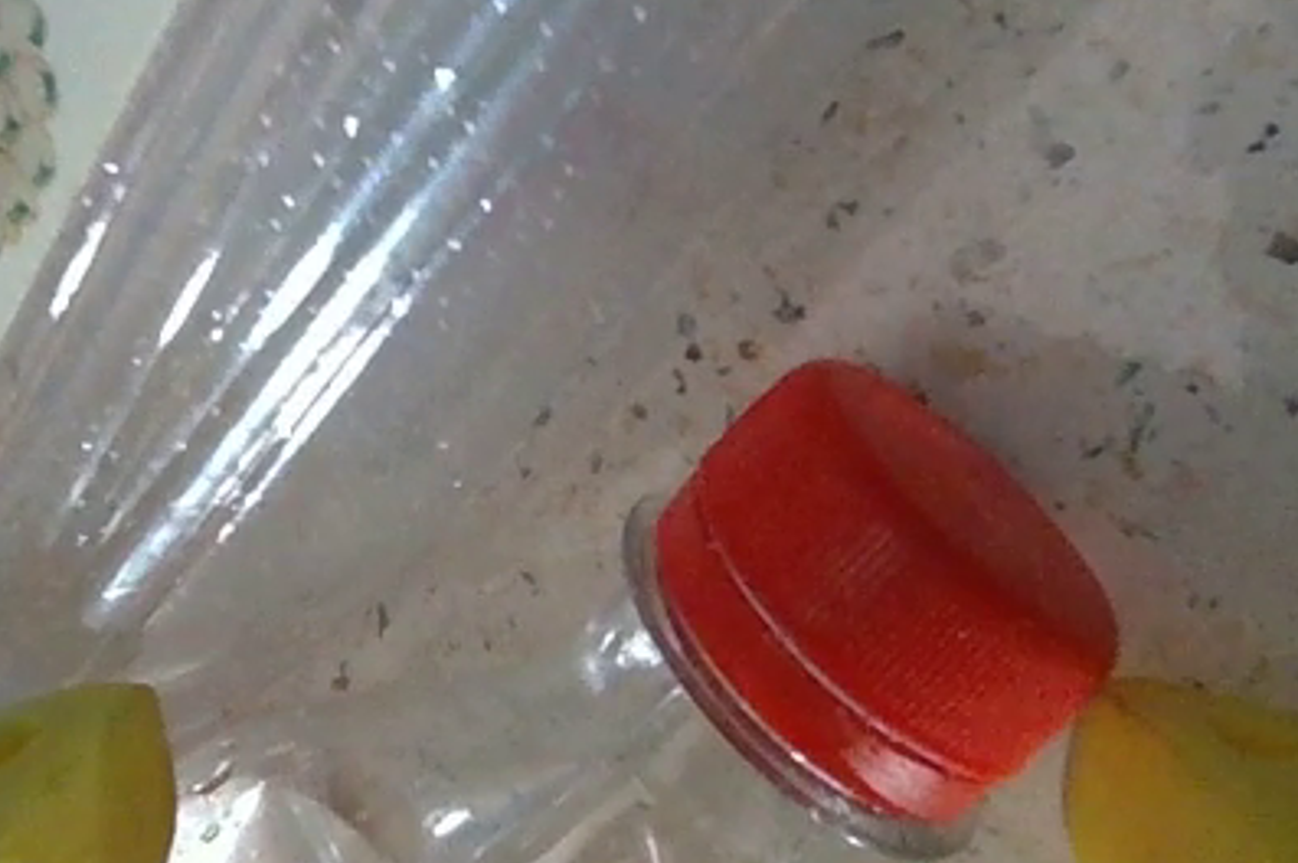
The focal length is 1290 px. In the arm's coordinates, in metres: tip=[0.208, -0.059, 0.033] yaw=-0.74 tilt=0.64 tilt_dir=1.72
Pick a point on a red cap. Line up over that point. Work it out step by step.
Red cap: pixel (871, 586)
Where the gripper would land: (753, 638)
Gap right in the picture ≈ 0.019 m
Gap up in the picture ≈ 0.015 m
Picture right, in the arm's axes = (cos(yaw), sin(yaw)) = (cos(-0.74), sin(-0.74)) = (0.738, -0.674)
Picture up, in the arm's axes = (-sin(yaw), cos(yaw)) = (0.674, 0.738)
Move = gap right · picture right + gap up · picture up = 0.019 · (0.738, -0.674) + 0.015 · (0.674, 0.738) = (0.024, -0.002) m
New position = tip + move = (0.208, -0.059) + (0.024, -0.002) = (0.232, -0.061) m
Length of the move = √(0.024² + (-0.002)²) = 0.024 m
Lined up before the move (within 0.02 m)? 0.024 ≥ 0.02, so no
